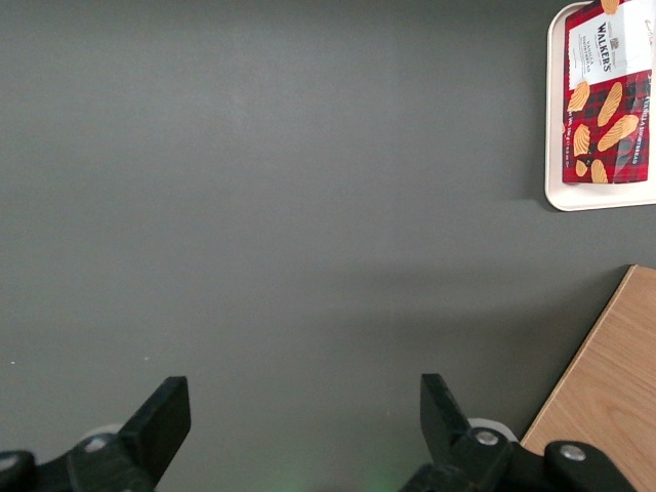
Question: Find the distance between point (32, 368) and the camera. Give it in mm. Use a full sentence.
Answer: From where the picture was taken, point (32, 368) is about 631mm away.

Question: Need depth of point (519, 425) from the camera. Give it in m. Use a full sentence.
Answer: The distance from the camera to point (519, 425) is 0.638m.

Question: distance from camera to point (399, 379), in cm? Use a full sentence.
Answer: The camera is separated from point (399, 379) by 62.4cm.

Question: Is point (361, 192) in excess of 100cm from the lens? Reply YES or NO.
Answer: NO

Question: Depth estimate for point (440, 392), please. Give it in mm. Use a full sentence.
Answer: The range from the camera to point (440, 392) is 130mm.

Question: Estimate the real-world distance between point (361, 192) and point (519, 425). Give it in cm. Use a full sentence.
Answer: The segment joining point (361, 192) and point (519, 425) has a length of 45.5cm.

